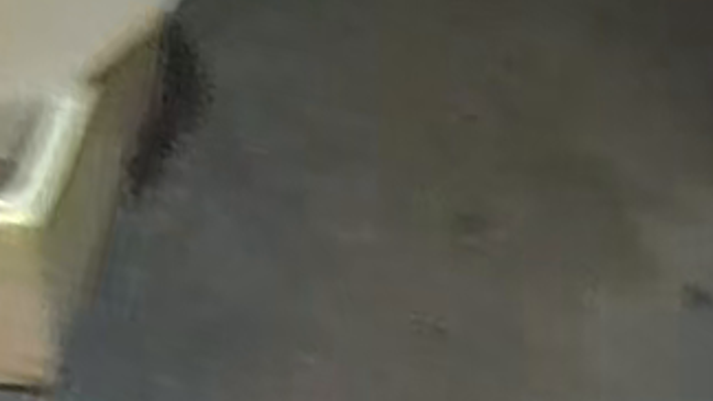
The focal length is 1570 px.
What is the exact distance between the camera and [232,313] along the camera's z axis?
194.1 cm

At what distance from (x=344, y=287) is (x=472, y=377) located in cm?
21.1

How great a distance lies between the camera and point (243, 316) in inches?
76.50

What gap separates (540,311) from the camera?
197.4 centimetres

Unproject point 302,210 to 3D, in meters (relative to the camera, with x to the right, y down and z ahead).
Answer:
(-0.071, 0.013, 2.054)

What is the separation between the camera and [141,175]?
6.585 ft

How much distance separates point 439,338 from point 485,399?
110 millimetres

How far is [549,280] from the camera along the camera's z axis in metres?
2.040

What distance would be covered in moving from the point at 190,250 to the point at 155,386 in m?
0.211

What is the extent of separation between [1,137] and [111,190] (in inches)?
10.71

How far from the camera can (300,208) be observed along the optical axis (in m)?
2.053

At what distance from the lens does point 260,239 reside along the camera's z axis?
2.017m

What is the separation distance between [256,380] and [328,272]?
0.707ft

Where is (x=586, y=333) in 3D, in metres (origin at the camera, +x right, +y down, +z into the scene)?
(0.283, 0.164, 1.939)

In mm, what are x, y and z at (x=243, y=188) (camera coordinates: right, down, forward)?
(-148, -16, 2043)

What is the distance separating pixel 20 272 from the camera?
6.025 ft

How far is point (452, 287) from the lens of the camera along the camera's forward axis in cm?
203.7
